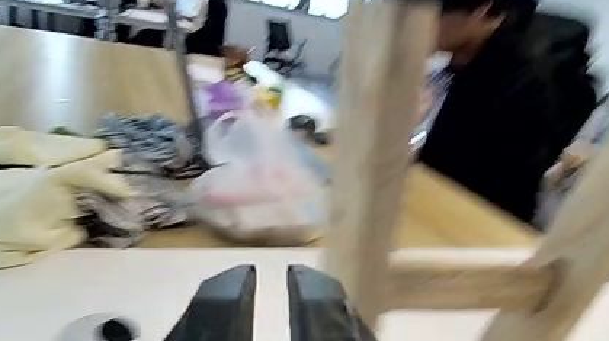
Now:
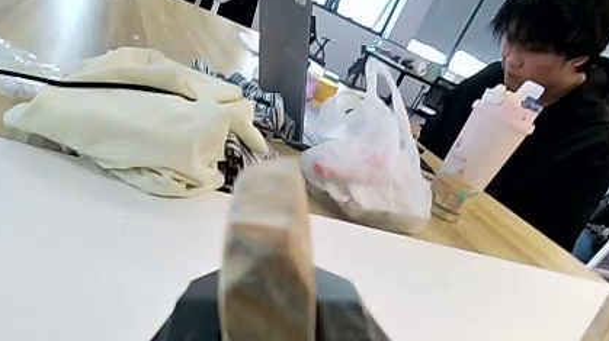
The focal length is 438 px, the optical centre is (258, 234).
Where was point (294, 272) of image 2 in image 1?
moved
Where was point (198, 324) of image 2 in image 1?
on the gripper
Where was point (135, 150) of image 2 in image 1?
out of view
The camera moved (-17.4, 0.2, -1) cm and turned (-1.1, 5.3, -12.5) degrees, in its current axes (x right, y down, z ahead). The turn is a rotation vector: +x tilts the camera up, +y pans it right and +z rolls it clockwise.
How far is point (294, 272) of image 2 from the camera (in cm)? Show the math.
Same point in image 1: it moved, so can't triangulate
Depth: about 5.9 cm
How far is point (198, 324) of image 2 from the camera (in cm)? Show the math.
Same point in image 1: it moves with the camera, so can't triangulate
Depth: about 6.8 cm
